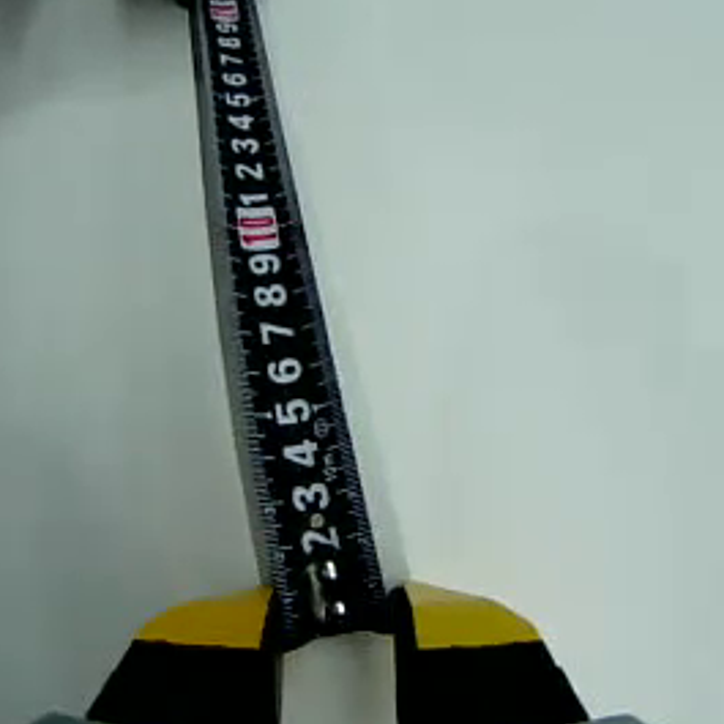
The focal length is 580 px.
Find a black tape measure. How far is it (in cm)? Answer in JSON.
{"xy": [293, 438], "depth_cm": 12.9}
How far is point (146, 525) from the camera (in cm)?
13.3
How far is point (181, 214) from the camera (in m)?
0.166
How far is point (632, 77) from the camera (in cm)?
18.7
